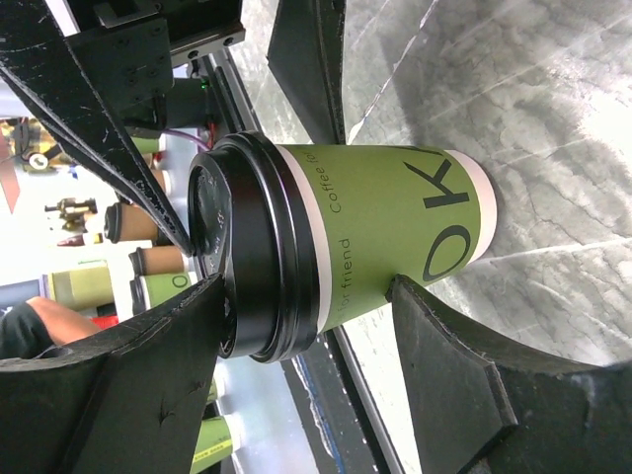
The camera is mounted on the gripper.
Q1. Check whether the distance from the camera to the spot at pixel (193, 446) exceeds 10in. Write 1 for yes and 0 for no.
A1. 0

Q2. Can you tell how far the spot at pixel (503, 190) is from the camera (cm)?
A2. 17.8cm

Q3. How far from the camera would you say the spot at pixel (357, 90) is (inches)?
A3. 10.2in

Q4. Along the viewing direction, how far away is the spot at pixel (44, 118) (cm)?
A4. 13.2cm

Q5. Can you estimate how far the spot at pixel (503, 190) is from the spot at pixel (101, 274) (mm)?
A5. 2568mm

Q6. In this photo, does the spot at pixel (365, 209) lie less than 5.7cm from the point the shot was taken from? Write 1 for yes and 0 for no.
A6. 0

